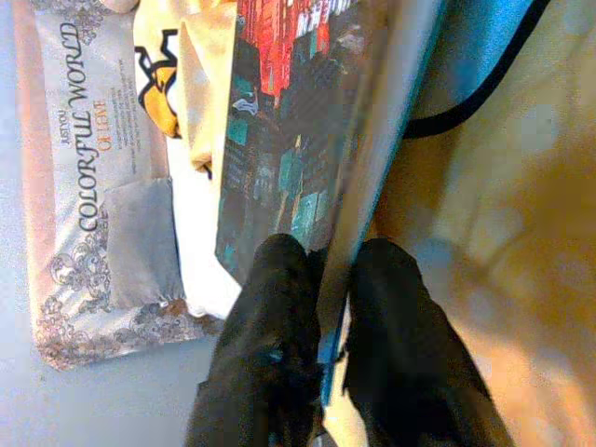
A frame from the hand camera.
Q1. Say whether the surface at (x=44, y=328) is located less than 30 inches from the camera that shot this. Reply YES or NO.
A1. NO

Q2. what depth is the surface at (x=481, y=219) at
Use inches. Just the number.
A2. 4.0

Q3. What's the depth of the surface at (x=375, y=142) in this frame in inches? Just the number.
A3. 2.9

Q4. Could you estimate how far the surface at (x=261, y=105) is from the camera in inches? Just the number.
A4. 6.3

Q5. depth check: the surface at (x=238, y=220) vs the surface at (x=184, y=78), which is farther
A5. surface at (x=184, y=78)

